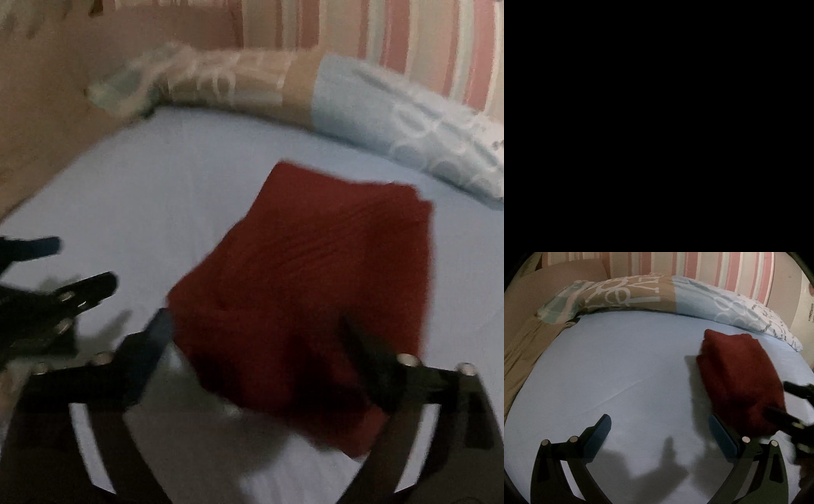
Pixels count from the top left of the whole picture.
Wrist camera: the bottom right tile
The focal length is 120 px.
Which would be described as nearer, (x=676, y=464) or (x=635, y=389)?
(x=676, y=464)

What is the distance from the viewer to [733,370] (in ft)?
0.56

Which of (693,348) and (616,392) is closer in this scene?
(616,392)

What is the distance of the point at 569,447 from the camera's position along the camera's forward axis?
53 mm

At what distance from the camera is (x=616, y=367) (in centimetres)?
26.5

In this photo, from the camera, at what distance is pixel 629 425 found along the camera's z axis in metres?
0.18

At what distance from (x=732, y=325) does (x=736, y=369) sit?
1.542 ft

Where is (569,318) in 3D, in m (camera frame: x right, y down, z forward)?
(-0.542, -0.368, 0.502)

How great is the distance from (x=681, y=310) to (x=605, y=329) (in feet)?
1.14

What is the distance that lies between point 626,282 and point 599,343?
0.41 meters

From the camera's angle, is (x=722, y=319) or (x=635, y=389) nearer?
(x=635, y=389)

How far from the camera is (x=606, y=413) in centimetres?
19.0

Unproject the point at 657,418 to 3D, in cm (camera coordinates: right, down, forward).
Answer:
(-0.3, 6.6, 19.0)

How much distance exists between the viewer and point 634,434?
0.558ft

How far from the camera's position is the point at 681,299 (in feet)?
1.46

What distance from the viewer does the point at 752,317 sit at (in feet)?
1.40

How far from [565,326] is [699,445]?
73.2 centimetres
